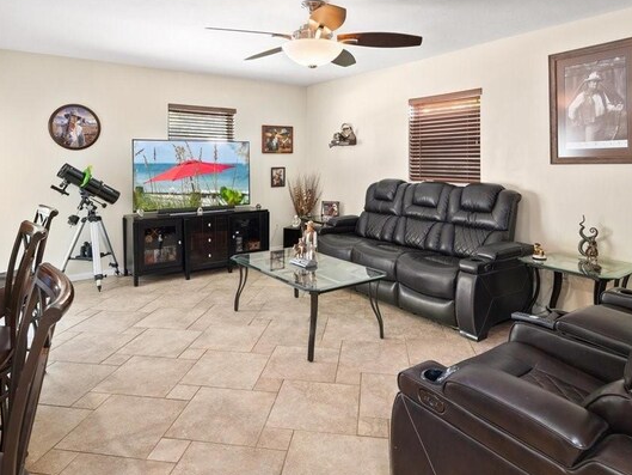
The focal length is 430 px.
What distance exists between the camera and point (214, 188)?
5496 millimetres

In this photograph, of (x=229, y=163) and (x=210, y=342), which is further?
(x=229, y=163)

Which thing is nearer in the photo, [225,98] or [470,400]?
[470,400]

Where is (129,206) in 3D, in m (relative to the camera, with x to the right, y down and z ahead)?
(-2.27, -0.38, 5.22)

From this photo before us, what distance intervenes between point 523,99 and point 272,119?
3.50m

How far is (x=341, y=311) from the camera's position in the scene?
399cm

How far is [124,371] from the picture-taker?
281cm

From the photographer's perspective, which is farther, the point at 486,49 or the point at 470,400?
the point at 486,49

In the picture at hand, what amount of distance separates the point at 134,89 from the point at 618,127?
4.94 m

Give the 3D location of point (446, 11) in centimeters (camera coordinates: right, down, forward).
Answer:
(100, -174, 327)

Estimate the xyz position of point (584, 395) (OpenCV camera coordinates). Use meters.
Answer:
(1.07, 0.63, 1.71)

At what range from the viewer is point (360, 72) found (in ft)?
17.8

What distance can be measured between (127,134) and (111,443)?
3973 mm

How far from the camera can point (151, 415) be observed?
7.60 feet

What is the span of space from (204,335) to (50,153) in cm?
292

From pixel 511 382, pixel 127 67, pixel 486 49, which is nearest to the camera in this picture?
pixel 511 382

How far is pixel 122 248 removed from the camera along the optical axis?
206 inches

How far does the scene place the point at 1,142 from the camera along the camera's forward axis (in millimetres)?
4398

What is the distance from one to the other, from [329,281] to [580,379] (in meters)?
1.72

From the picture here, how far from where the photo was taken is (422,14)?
3.34 meters

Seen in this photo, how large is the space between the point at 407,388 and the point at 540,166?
3.11 meters

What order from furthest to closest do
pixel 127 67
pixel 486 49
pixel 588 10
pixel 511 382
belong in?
1. pixel 127 67
2. pixel 486 49
3. pixel 588 10
4. pixel 511 382

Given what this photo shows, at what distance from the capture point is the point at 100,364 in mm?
2907
